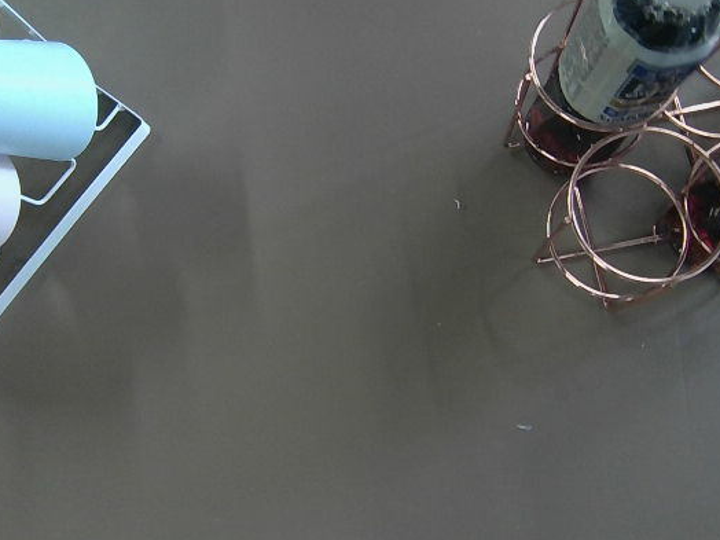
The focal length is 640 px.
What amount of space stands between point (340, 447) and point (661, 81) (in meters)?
0.302

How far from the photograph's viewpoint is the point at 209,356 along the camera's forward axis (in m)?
0.469

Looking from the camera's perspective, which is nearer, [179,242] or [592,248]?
[592,248]

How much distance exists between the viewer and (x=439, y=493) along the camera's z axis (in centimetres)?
43.4

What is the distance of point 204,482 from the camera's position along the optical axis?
1.479 feet

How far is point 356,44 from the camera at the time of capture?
507 mm

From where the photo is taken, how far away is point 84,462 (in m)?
0.462

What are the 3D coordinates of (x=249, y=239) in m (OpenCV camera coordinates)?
(-0.083, -0.023, 0.483)

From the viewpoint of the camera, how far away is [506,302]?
0.455 m

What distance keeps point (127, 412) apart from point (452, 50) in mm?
367

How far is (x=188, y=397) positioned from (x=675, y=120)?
1.336 ft

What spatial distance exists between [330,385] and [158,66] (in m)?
0.292

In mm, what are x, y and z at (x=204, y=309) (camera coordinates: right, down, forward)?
(-116, 30, 476)

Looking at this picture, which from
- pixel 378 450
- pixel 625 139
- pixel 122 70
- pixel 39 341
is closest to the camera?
pixel 625 139

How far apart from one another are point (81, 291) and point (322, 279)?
18.5cm

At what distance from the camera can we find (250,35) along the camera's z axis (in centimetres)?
51.7

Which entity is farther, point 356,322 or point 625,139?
point 356,322

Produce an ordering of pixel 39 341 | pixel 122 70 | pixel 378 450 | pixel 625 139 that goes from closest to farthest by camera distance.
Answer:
pixel 625 139 < pixel 378 450 < pixel 39 341 < pixel 122 70

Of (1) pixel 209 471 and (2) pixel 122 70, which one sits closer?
(1) pixel 209 471

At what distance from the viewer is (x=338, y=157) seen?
0.489 meters

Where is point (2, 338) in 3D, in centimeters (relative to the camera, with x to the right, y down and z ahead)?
(-27.2, 5.2, 48.7)

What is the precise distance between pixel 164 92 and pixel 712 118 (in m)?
0.421

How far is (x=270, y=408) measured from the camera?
45.6 cm
